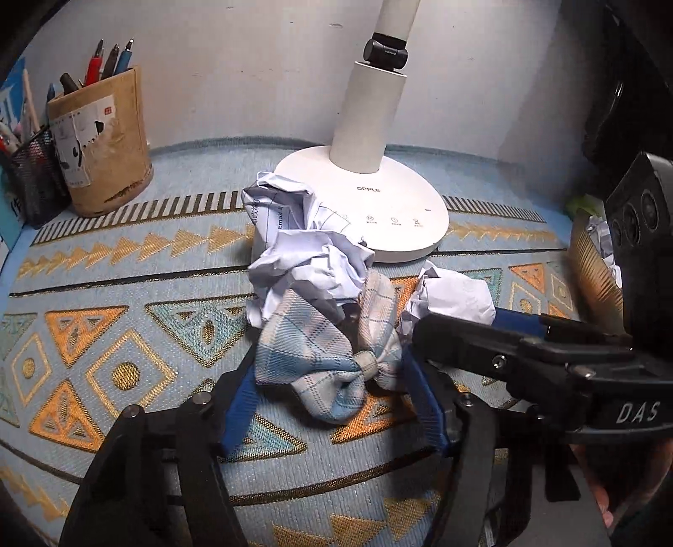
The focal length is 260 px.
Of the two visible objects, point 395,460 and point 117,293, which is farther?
point 117,293

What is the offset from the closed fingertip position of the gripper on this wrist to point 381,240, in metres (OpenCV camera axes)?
(0.033, -0.062, 0.041)

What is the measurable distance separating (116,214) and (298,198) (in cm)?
17.6

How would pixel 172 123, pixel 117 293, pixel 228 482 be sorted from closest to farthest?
1. pixel 228 482
2. pixel 117 293
3. pixel 172 123

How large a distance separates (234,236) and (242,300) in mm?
53

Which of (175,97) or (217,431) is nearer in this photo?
(217,431)

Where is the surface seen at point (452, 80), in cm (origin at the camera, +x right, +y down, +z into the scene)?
(14.6, -24.5, 22.1)

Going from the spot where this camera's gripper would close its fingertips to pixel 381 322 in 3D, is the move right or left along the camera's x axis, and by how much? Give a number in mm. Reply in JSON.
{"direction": "right", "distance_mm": 22}

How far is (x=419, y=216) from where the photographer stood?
0.20 m

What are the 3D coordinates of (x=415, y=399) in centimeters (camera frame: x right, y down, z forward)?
(3.3, 4.8, 9.3)

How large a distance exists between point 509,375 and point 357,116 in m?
0.21

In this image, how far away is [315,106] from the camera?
23.1 centimetres

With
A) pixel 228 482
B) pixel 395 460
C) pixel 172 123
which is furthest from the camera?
pixel 172 123

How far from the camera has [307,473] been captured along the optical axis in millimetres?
94

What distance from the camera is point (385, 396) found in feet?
0.41

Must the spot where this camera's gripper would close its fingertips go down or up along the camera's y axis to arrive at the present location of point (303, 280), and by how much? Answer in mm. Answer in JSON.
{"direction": "up", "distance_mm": 35}

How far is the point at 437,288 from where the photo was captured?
0.372 feet

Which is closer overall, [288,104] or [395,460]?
[395,460]

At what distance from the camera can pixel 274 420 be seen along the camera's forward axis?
4.21 inches

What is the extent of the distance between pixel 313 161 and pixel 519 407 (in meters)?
0.26

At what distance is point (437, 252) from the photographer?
0.666ft

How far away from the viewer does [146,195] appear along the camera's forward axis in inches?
7.14

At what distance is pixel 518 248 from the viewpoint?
9.64 inches

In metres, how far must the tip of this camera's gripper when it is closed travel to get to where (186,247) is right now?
0.12

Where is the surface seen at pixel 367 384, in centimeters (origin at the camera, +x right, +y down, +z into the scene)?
(1.8, 5.4, 12.7)

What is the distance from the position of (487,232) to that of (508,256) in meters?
0.04

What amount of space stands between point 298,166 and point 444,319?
180mm
